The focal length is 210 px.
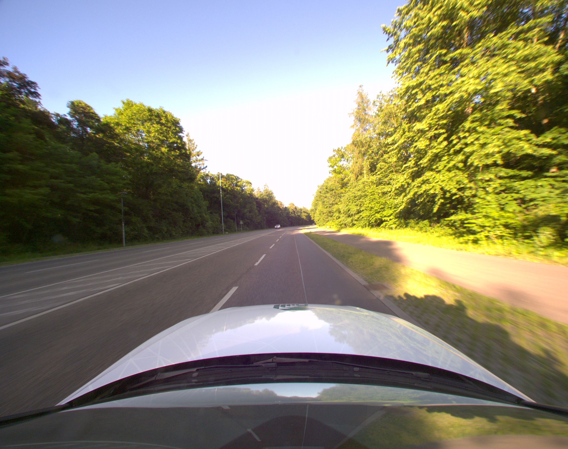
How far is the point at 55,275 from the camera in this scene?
25.2ft

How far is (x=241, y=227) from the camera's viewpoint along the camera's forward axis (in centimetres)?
6414

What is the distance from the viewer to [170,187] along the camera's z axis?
89.0ft

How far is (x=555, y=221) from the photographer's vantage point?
752 centimetres

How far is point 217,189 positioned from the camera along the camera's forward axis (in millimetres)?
50619

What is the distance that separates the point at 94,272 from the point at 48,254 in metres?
12.5

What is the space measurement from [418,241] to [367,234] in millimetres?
8375

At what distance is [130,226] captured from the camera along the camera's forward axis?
23.0 meters

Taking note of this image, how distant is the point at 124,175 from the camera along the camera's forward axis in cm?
2055

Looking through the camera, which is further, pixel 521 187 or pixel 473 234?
pixel 521 187

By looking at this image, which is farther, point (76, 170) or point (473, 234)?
point (76, 170)

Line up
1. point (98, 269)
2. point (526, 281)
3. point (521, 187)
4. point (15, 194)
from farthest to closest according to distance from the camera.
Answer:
point (15, 194)
point (521, 187)
point (98, 269)
point (526, 281)

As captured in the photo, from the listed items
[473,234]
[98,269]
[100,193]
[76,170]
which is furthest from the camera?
[100,193]

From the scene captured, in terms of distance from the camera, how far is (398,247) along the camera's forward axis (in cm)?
1210

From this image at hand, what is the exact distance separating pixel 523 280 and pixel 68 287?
37.7ft

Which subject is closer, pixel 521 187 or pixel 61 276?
pixel 61 276

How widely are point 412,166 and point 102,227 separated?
27.4m

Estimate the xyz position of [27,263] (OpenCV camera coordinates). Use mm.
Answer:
(-12961, 2000, 10595)

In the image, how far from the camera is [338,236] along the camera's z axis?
2417cm

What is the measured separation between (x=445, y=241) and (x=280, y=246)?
9.82m

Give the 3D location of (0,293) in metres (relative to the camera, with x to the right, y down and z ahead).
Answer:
(-7.40, 1.78, 5.47)

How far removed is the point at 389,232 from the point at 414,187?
702 centimetres

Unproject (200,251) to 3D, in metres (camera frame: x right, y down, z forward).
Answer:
(-5.64, 1.78, 13.70)
